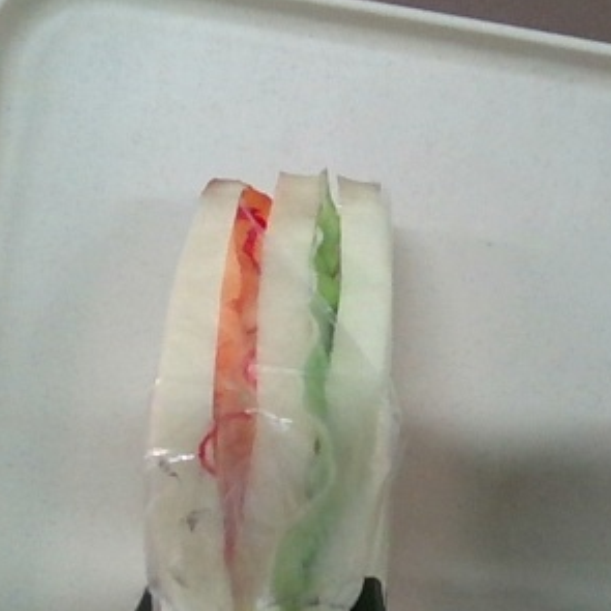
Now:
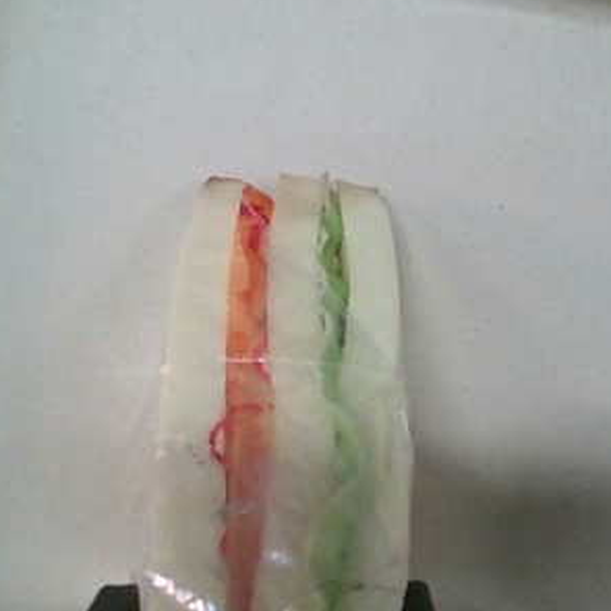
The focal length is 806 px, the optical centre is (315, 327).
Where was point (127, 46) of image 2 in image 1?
[156, 101]
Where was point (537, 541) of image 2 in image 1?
[520, 534]
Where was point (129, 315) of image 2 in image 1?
[161, 341]
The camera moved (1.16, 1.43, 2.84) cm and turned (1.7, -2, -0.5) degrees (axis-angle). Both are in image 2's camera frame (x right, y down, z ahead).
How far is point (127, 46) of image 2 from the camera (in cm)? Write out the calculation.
Match in image 1: (156, 101)
Lens distortion: small
Corrected for the turn = (156, 101) rotated by (-1.7, 2, 0.5) degrees = (188, 127)
Parallax in y = 127 − 46 = 81 px
Pixels from centre = 127 − 327 = -200 px
Depth = (focal length × move down − pixels from centre × move ahead) / parallax = (806 × 1.43 − (-200) × 2.84) / 81 = (1152.58 − (-568)) / 81 = 1720.58 / 81 = 21.2 cm
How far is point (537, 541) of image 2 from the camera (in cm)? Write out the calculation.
Match in image 1: (520, 534)
Lens distortion: small
Corrected for the turn = (520, 534) rotated by (-1.7, 2, 0.5) degrees = (550, 564)
Parallax in y = 564 − 541 = 23 px
Pixels from centre = 564 − 327 = 237 px
Depth = (focal length × move down − pixels from centre × move ahead) / parallax = (806 × 1.43 − 237 × 2.84) / 23 = (1152.58 − 673.08) / 23 = 479.5 / 23 = 20.8 cm
